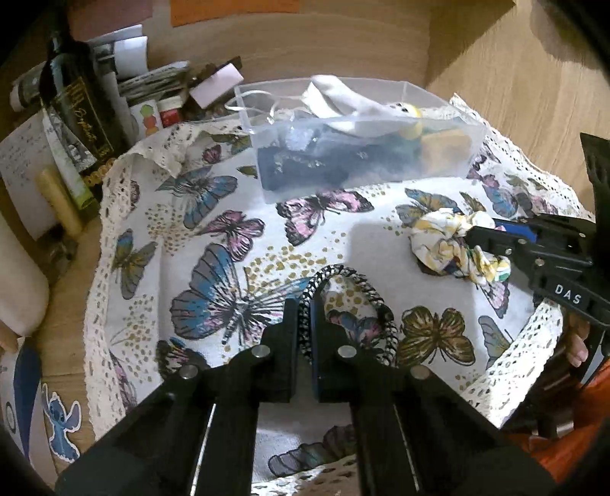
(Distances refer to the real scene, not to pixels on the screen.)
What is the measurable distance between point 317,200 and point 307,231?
3.6cm

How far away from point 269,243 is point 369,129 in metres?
0.115

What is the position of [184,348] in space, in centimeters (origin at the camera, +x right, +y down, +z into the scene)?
(-6.5, 5.5, 10.6)

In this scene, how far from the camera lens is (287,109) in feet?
0.944

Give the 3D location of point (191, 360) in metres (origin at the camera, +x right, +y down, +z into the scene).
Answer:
(-0.059, 0.060, 0.102)

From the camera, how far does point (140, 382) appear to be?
86 millimetres

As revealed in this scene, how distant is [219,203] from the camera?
0.626 feet

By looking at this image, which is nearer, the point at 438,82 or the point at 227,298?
the point at 227,298

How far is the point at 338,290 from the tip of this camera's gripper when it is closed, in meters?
0.024

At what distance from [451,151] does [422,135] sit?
0.182 ft

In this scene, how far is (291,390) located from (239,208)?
15.0 centimetres

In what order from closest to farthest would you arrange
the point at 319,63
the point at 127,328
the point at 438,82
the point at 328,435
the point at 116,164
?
the point at 328,435 → the point at 127,328 → the point at 116,164 → the point at 319,63 → the point at 438,82

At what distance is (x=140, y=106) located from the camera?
0.184m

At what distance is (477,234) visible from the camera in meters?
0.135

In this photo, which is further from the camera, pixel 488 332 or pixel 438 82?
pixel 438 82

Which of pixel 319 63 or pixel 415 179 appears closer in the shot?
pixel 415 179

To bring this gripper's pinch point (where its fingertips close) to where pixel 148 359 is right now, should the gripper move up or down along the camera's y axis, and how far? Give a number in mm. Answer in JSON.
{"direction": "down", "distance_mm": 25}

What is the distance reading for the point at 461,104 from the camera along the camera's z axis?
1.094ft

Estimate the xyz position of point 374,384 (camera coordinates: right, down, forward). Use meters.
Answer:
(0.022, 0.043, 0.062)

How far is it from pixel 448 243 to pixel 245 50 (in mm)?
388

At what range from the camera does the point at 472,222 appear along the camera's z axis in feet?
0.484

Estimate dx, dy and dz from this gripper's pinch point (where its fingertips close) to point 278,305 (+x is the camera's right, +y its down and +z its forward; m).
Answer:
(-0.015, -0.001, 0.002)

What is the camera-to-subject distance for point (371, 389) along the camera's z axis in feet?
0.197

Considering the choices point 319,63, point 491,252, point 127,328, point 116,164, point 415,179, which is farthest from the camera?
point 319,63

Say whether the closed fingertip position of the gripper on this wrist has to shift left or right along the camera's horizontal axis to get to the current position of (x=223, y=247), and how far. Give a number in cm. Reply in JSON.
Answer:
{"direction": "left", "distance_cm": 5.6}

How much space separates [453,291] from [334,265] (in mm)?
86

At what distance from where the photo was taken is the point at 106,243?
0.157 m
